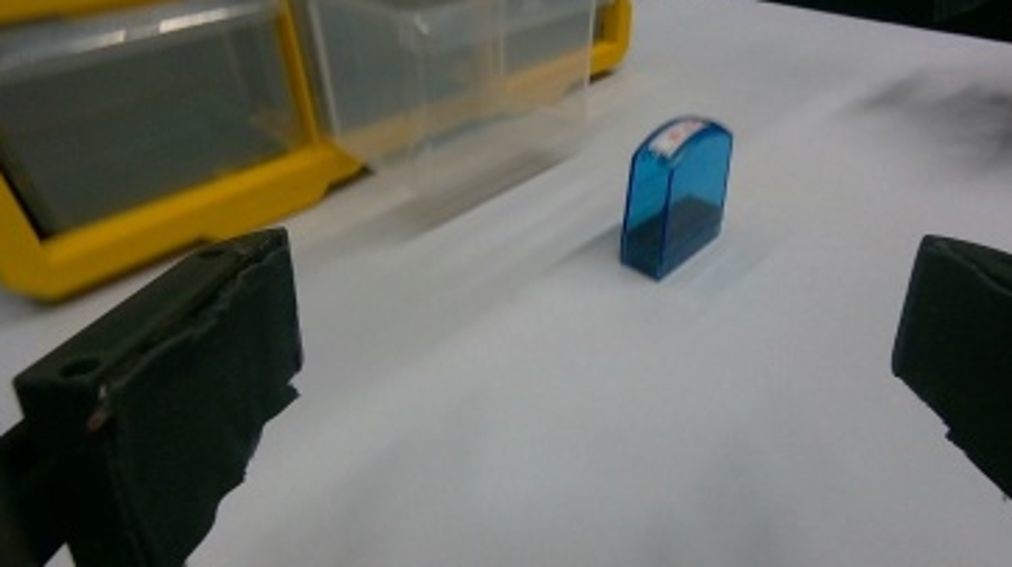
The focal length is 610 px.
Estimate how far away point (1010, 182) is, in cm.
32.5
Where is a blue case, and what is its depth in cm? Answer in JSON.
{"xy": [675, 196], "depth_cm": 24.1}
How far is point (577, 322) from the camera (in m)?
0.238
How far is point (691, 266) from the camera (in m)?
0.267
